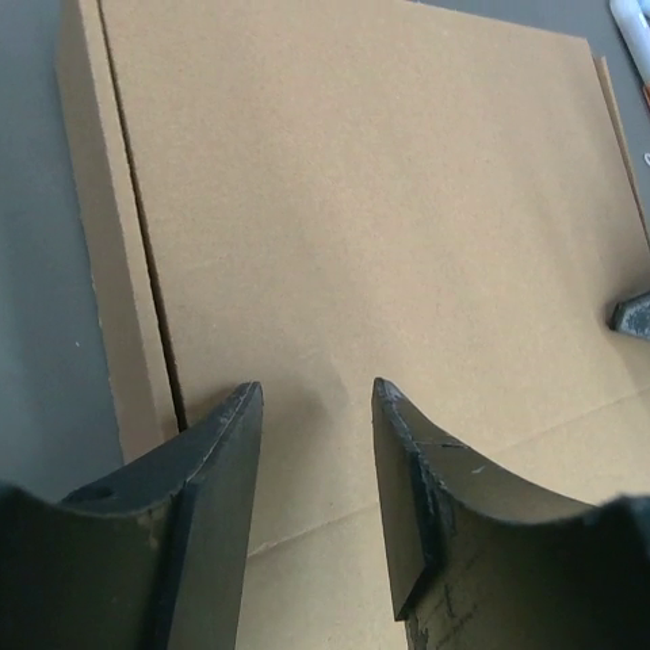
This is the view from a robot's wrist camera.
- jaw tips to the box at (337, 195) forward along the gripper's pointing direction: 0.07 m.
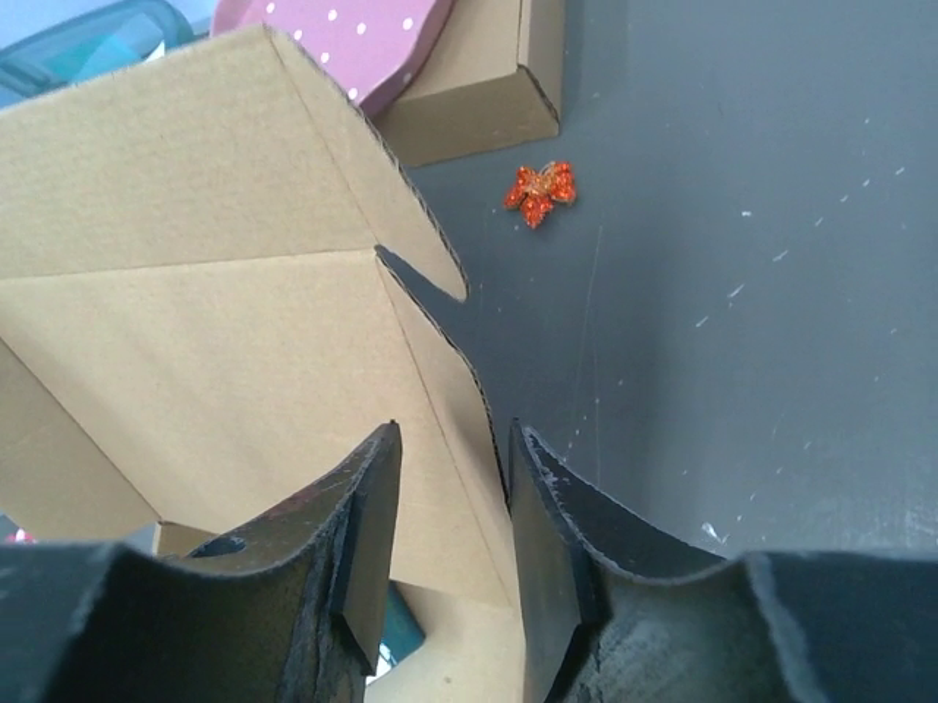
- jaw tips to the pink dotted plate at (373, 44) forward along the gripper's pointing direction: 0.28 m.
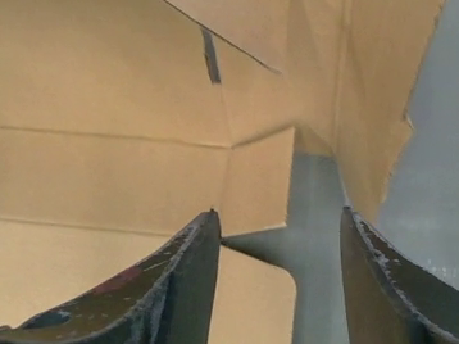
- jaw tips to the box at (122, 30) forward along the gripper's pointing direction: 0.12 m.
